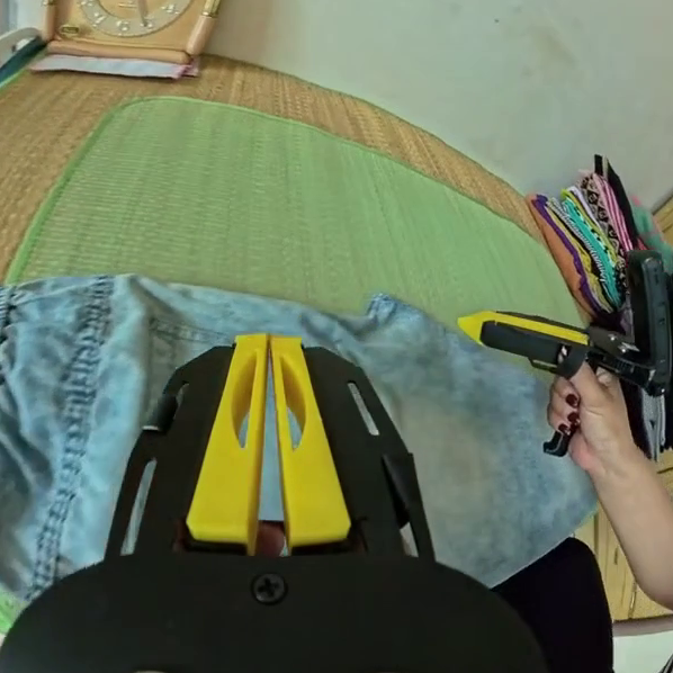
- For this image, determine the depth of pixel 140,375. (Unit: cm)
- about 19.2 cm
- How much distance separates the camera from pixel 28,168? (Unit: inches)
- about 9.9 in
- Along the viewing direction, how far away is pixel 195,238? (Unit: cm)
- about 32.8 cm
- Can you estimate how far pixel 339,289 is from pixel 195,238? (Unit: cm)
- about 18.5 cm
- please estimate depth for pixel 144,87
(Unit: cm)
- about 41.0 cm
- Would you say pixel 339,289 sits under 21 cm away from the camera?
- no
